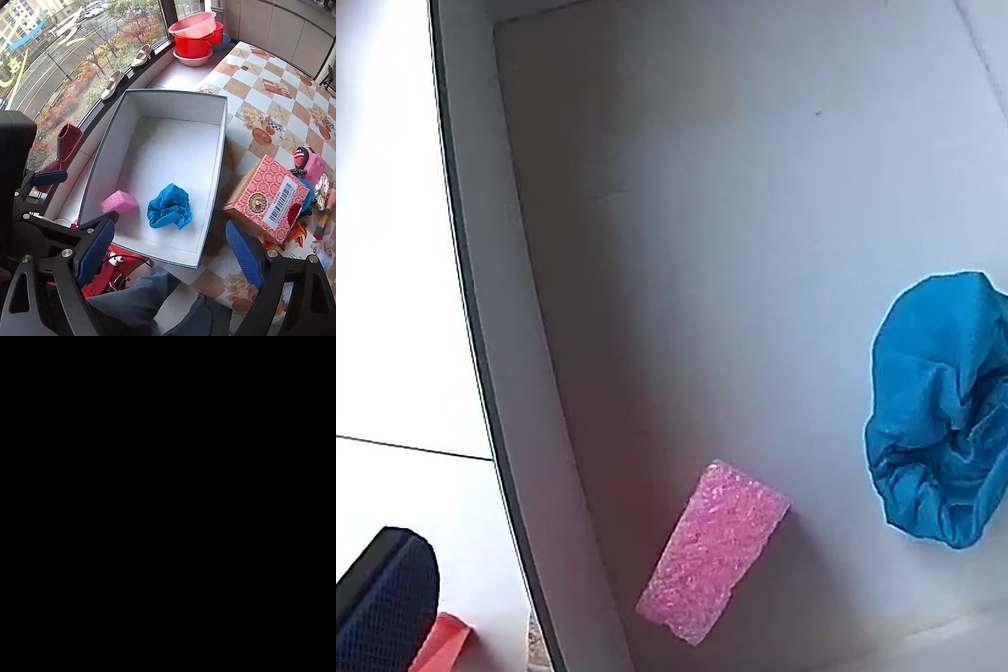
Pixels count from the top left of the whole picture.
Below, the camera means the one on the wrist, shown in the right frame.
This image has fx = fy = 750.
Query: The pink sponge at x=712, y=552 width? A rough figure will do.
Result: Roughly 22 millimeters
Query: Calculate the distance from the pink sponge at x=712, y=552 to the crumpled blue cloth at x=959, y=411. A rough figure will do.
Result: Roughly 86 millimeters
